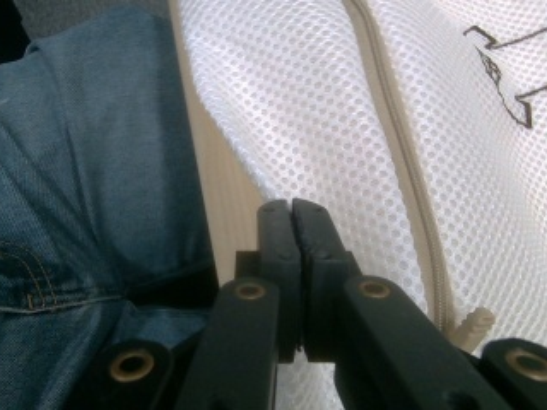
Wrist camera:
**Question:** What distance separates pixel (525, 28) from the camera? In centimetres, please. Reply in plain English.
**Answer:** The camera is 20.4 cm from pixel (525, 28).

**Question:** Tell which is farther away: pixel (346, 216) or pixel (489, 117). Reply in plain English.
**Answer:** Pixel (489, 117) is further away.

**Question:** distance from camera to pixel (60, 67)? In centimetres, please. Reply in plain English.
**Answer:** That's 24.6 cm.

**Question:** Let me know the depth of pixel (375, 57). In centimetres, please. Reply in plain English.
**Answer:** I'd estimate 15.3 cm.

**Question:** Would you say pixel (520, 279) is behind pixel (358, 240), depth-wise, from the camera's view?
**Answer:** Yes

